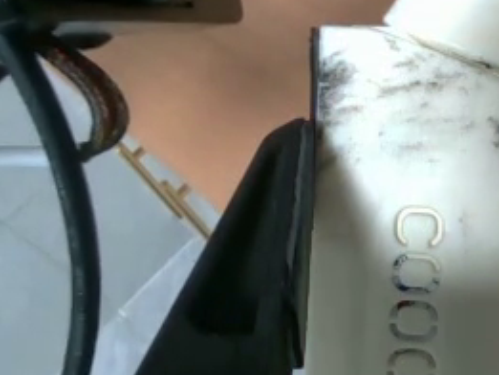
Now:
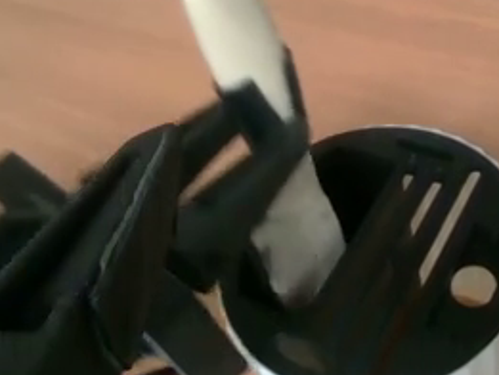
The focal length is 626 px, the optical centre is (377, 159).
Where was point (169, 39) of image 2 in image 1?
out of view
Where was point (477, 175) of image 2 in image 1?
out of view
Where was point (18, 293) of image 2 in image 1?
on the gripper
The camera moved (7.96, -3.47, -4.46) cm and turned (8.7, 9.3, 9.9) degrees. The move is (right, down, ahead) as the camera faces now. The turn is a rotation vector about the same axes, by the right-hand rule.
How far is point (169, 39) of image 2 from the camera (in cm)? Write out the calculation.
In image 1: out of view, so can't triangulate
Depth by eye ≈ 80.3 cm
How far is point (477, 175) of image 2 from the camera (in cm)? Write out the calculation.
In image 1: out of view, so can't triangulate
Depth by eye ≈ 30.6 cm
